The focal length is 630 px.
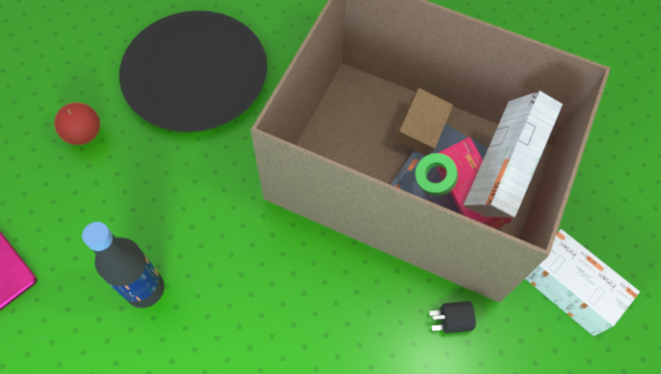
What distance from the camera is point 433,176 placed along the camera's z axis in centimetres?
99.4

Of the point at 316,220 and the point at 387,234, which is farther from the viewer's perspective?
the point at 316,220

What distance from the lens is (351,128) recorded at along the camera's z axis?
1063mm

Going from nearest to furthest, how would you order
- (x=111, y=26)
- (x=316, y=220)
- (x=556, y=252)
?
(x=556, y=252), (x=316, y=220), (x=111, y=26)

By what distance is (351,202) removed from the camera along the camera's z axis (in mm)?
863

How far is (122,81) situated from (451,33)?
22.05 inches

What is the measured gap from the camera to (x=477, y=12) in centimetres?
117.9

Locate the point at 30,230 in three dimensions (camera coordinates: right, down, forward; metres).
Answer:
(-0.468, 0.067, 0.976)

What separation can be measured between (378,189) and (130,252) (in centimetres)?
32.5

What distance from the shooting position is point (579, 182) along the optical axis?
1.032 meters

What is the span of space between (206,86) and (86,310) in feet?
1.377

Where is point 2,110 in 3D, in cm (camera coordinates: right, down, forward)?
(-55.9, -13.1, 106.6)

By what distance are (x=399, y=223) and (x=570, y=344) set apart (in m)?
0.323

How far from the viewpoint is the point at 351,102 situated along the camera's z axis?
3.558 feet

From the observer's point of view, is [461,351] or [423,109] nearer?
[461,351]

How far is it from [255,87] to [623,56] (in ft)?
2.200

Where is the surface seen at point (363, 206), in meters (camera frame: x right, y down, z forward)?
(0.045, 0.026, 0.857)

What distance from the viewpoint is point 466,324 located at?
0.892m

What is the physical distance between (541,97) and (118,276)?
0.597 m

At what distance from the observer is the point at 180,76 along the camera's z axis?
109.8cm

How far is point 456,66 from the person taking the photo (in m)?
0.992

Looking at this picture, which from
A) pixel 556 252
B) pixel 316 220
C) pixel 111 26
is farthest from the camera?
pixel 111 26
